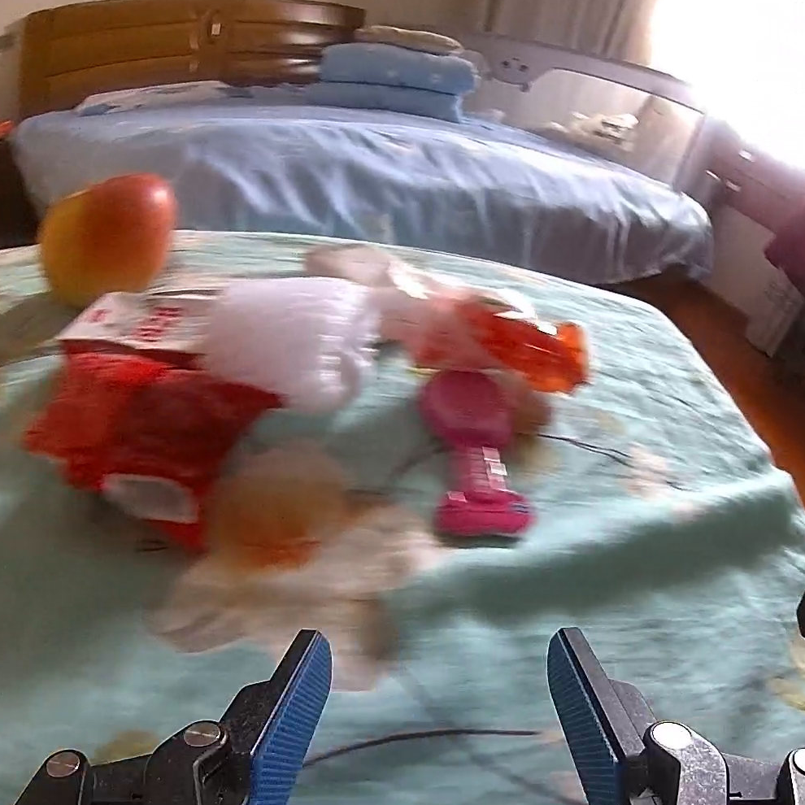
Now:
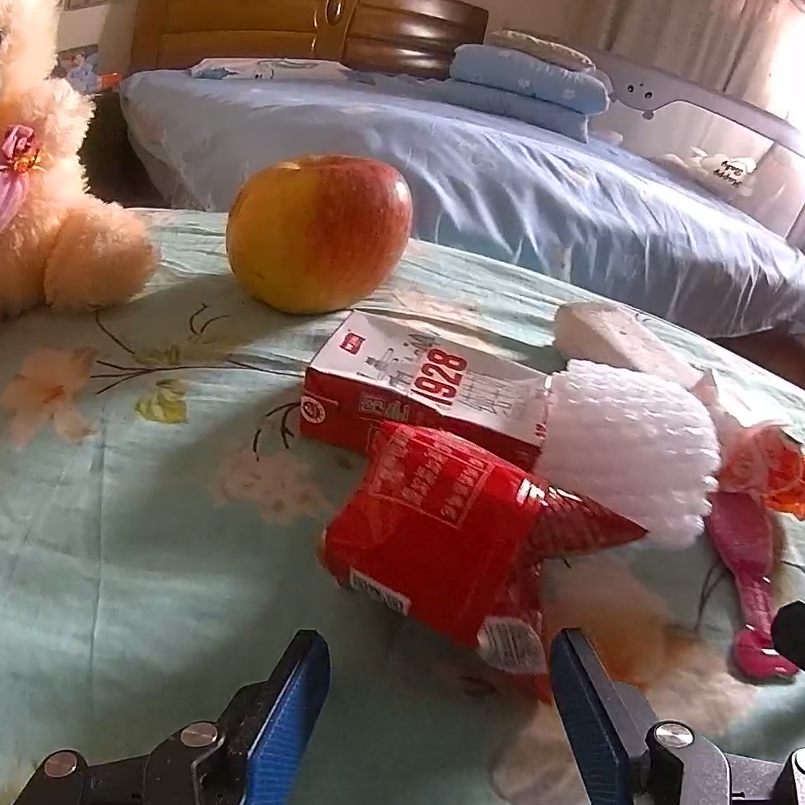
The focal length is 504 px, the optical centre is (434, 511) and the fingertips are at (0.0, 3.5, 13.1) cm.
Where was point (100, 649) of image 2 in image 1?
out of view
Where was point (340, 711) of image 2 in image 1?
[49, 567]
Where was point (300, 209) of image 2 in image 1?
[73, 227]
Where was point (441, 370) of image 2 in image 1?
[160, 319]
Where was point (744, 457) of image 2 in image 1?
[442, 331]
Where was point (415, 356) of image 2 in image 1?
[142, 315]
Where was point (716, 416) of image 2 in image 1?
[382, 295]
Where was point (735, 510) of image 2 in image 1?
[453, 386]
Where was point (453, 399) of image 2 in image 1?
[159, 337]
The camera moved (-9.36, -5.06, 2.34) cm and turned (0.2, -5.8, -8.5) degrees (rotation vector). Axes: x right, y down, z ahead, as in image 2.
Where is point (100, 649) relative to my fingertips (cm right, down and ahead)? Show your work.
In image 1: out of view, so can't triangulate
Estimated depth ≈ 11.2 cm
Right of the camera ≈ -9.1 cm
Down from the camera ≈ 3.8 cm
Offset = (right, down, depth) - fingertips = (-9.1, 3.8, 11.2) - (0.0, 3.5, 13.1) = (-9.1, 0.3, -1.9) cm
Between the fingers? no
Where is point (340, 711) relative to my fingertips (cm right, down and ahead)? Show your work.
In image 1: (49, 567)
Lens distortion: too large to triangulate
Estimated depth ≈ 12.2 cm
Right of the camera ≈ -2.4 cm
Down from the camera ≈ 5.2 cm
Offset = (right, down, depth) - fingertips = (-2.4, 5.2, 12.2) - (0.0, 3.5, 13.1) = (-2.4, 1.7, -0.9) cm
Between the fingers? maybe
